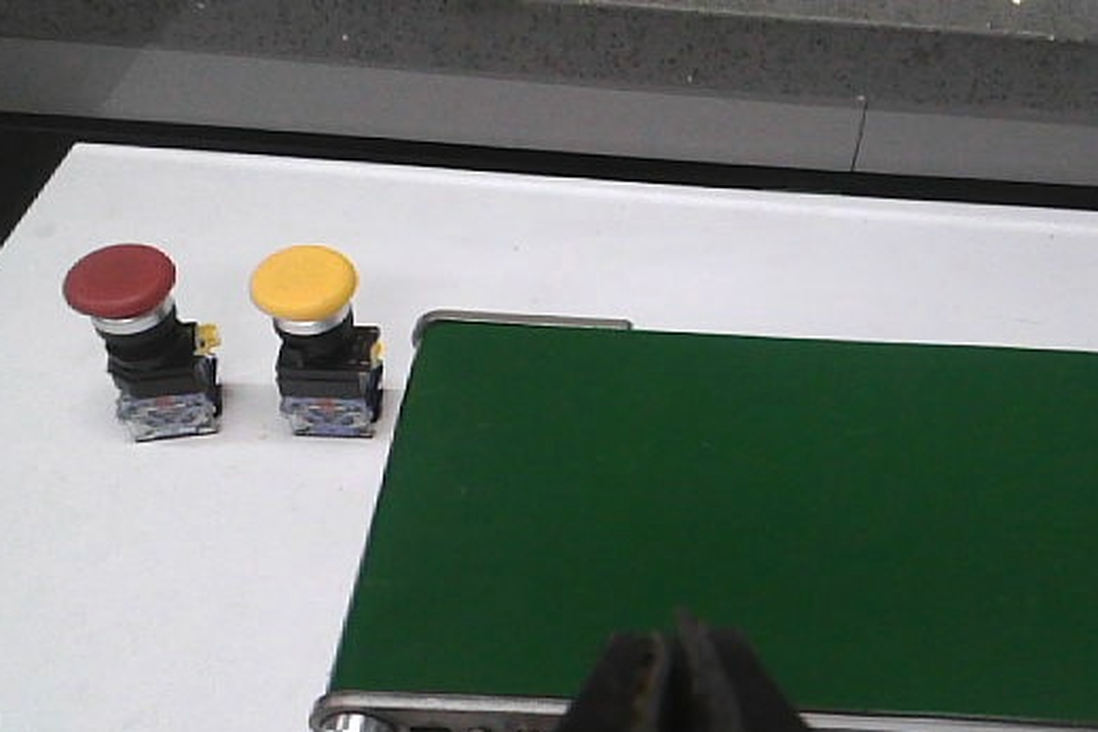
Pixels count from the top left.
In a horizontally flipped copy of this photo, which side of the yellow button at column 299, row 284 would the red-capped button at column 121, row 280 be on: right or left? right
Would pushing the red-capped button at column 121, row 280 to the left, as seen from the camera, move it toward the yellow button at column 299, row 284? no
